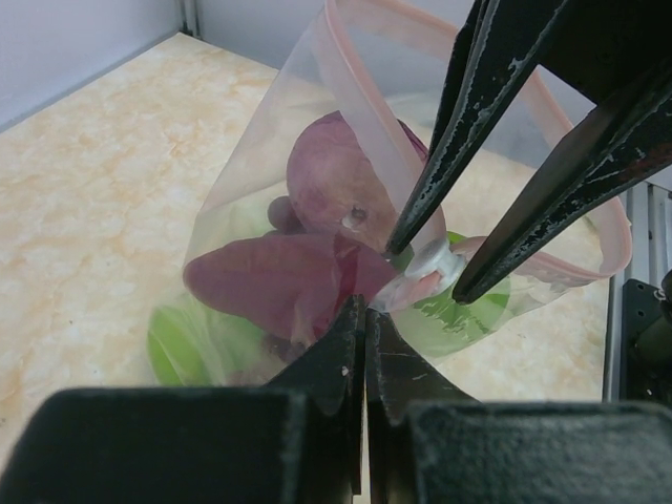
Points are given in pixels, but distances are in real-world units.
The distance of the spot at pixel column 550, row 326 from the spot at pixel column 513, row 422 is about 476 millimetres.
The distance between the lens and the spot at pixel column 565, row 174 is 103 millimetres.
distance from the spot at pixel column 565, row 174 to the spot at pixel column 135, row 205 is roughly 473 millimetres
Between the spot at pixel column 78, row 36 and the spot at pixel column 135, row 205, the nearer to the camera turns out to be the spot at pixel column 135, row 205.
